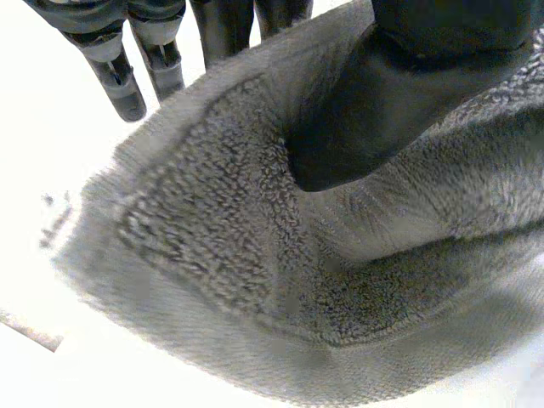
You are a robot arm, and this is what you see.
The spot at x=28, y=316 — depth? 53.2 centimetres.
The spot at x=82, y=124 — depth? 51.6 centimetres.
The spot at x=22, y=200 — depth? 50.5 centimetres.
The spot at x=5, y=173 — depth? 49.2 centimetres.
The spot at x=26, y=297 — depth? 52.9 centimetres.
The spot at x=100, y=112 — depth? 52.3 centimetres.
